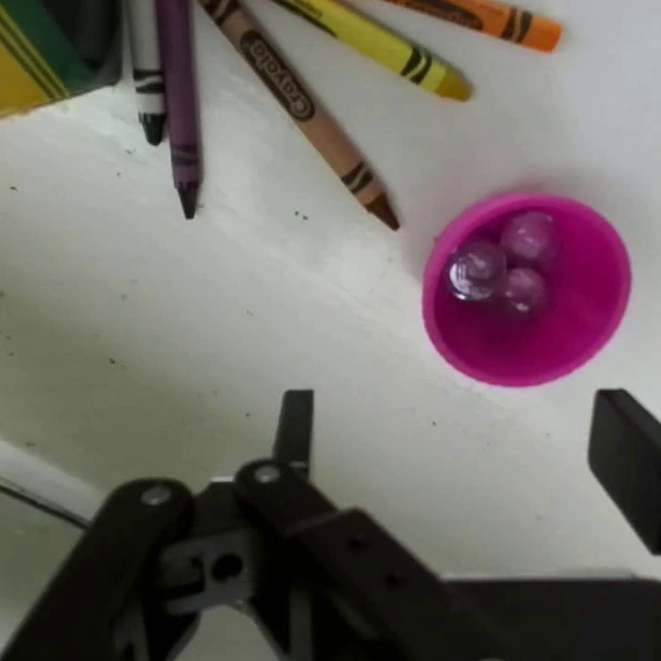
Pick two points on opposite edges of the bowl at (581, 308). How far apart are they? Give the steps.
Actual size ≈ 5.6 cm
Opposite edges: (520, 387), (532, 193)
Size in the image = √((532 − 520)² + (387 − 193)²) = 194 px
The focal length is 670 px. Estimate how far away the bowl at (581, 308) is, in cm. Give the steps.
Depth = focal length × actual size / size in the image = 670 × 5.6 / 194 = 19.3 cm
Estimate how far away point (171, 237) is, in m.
0.22
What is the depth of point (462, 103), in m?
0.20
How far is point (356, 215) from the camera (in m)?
0.22
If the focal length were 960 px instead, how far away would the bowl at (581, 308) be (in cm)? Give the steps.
Depth = focal length × actual size / size in the image = 960 × 5.6 / 194 = 27.7 cm
